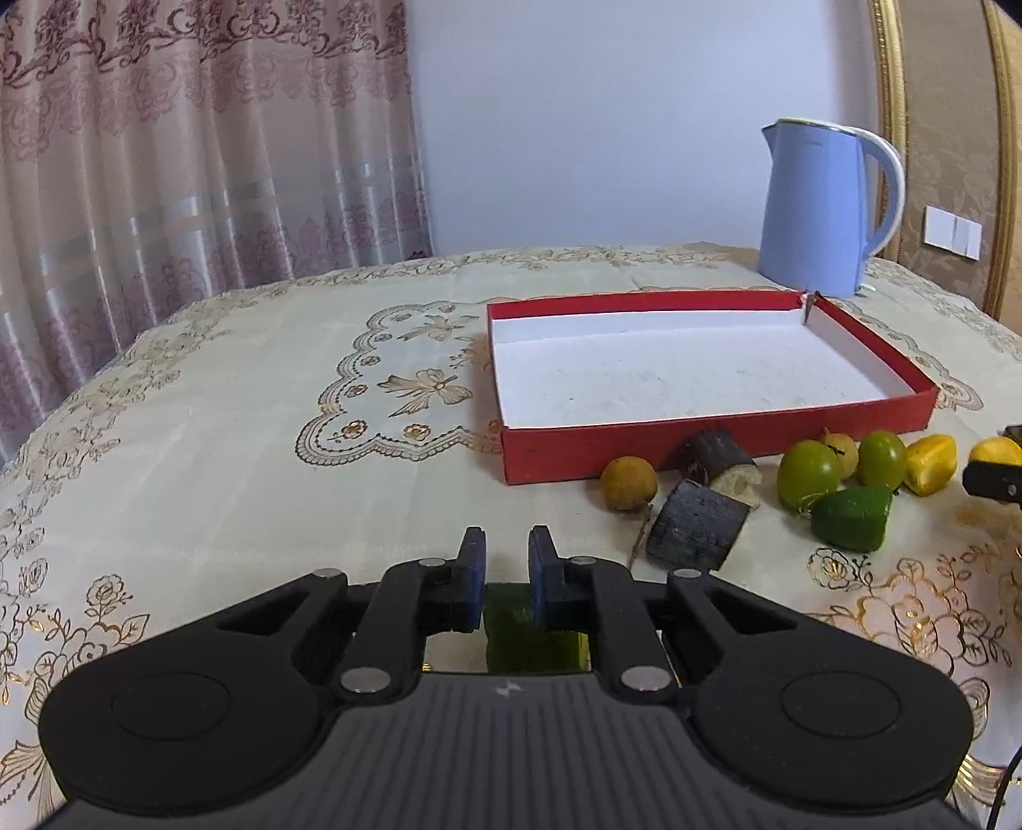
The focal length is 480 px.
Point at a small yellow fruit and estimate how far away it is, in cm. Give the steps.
Location: (630, 482)
Edge pixels: (602, 492), (656, 474)
Span in pixels = sqrt((656 - 602)^2 + (492 - 474)^2) = 57 px
True span: about 2.6 cm
Depth = focal length * true span / span in pixels = 480 * 2.6 / 57 = 21.9 cm
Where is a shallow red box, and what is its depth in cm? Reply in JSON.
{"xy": [601, 378], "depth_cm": 32.8}
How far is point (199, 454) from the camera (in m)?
0.28
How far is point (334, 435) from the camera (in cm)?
29.6
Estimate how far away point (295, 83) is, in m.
0.79
